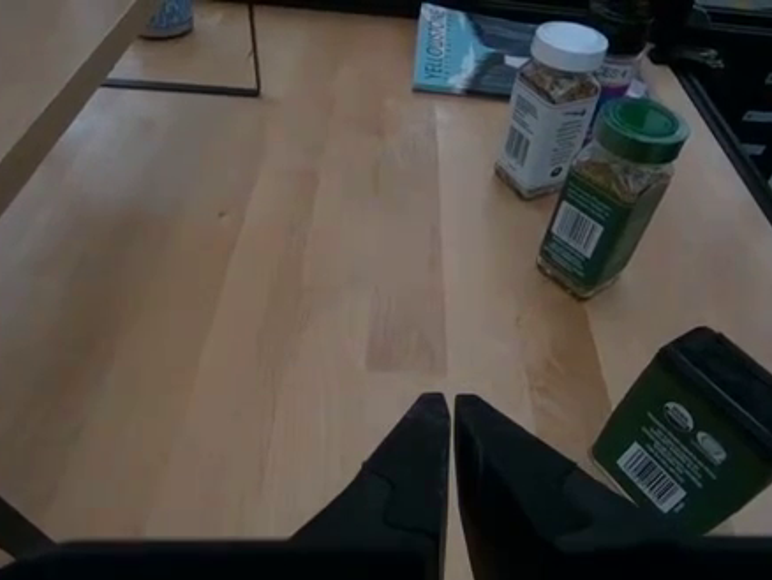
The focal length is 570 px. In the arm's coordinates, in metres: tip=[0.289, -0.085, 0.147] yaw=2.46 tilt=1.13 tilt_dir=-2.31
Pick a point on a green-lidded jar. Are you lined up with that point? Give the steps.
Green-lidded jar: pixel (607, 194)
Spot straight below the gripper: below the picture
Error right in the picture ≈ 0.104 m
Error up in the picture ≈ 0.194 m
Picture right, in the arm's axes = (cos(yaw), sin(yaw)) = (cos(2.46), sin(2.46)) = (-0.777, 0.630)
Picture up, in the arm's axes = (-sin(yaw), cos(yaw)) = (-0.630, -0.777)
Move = error right × picture right + error up × picture up = 0.104 × (-0.777, 0.630) + 0.194 × (-0.630, -0.777) = (-0.203, -0.085) m
Target = tip + move = (0.289, -0.085) + (-0.203, -0.085) = (0.086, -0.170) m
Distance to move = √((-0.203)² + (-0.085)²) = 0.220 m
Lined up (within 0.02 m)? 0.220 ≥ 0.02, so no
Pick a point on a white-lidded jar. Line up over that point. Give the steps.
White-lidded jar: pixel (547, 106)
Spot straight below the gripper: below the picture
Error right in the picture ≈ 0.088 m
Error up in the picture ≈ 0.288 m
Picture right, in the arm's axes = (cos(yaw), sin(yaw)) = (cos(2.46), sin(2.46)) = (-0.777, 0.630)
Picture up, in the arm's axes = (-sin(yaw), cos(yaw)) = (-0.630, -0.777)
Move = error right × picture right + error up × picture up = 0.088 × (-0.777, 0.630) + 0.288 × (-0.630, -0.777) = (-0.250, -0.168) m
Target = tip + move = (0.289, -0.085) + (-0.250, -0.168) = (0.039, -0.253) m
Distance to move = √((-0.250)² + (-0.168)²) = 0.301 m
Lined up already (within 0.02 m)? 0.301 ≥ 0.02, so no
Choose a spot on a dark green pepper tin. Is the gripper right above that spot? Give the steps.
Dark green pepper tin: pixel (705, 432)
Spot straight below the gripper: below the picture
Error right in the picture ≈ 0.114 m
Error up in the picture ≈ 0.058 m
Picture right, in the arm's axes = (cos(yaw), sin(yaw)) = (cos(2.46), sin(2.46)) = (-0.777, 0.630)
Picture up, in the arm's axes = (-sin(yaw), cos(yaw)) = (-0.630, -0.777)
Move = error right × picture right + error up × picture up = 0.114 × (-0.777, 0.630) + 0.058 × (-0.630, -0.777) = (-0.125, 0.027) m
Target = tip + move = (0.289, -0.085) + (-0.125, 0.027) = (0.164, -0.058) m
Distance to move = √((-0.125)² + 0.027²) = 0.128 m
Lined up (within 0.02 m)? 0.128 ≥ 0.02, so no
